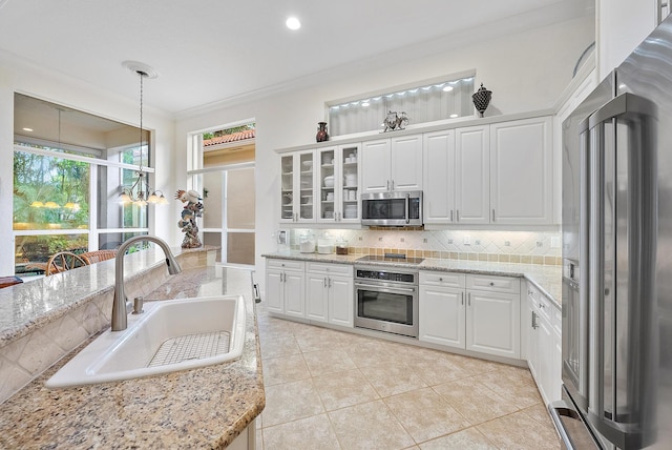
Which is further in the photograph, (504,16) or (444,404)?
(504,16)

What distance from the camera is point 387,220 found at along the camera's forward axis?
3.38 m

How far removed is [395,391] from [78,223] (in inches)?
199

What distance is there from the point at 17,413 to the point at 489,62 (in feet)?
13.8

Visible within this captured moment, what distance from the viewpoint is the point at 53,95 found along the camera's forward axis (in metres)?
3.95

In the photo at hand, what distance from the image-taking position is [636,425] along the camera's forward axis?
27.6 inches

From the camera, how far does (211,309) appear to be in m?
1.55

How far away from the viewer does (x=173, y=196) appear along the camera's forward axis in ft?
18.5

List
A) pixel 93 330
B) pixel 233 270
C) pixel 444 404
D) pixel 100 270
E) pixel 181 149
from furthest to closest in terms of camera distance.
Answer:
pixel 181 149 > pixel 233 270 > pixel 444 404 > pixel 100 270 > pixel 93 330

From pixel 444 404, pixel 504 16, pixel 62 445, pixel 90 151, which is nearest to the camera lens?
pixel 62 445

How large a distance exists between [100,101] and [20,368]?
5.21 metres

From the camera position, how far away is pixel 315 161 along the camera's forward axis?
3869 mm

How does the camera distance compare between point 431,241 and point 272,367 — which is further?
point 431,241

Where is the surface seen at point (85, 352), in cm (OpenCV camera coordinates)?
(-83, 42, 94)

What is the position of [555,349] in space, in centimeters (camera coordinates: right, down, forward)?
(138, 78, 179)

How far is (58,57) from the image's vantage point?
3.58 metres

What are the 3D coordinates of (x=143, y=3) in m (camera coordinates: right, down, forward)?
(-1.85, -2.12, 2.73)

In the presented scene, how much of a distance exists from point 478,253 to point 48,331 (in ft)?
11.3

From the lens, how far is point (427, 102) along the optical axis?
360cm

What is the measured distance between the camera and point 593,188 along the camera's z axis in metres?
0.85

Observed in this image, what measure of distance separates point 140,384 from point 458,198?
301 cm

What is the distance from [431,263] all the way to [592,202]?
7.70 feet

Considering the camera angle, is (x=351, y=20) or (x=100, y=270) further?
(x=351, y=20)
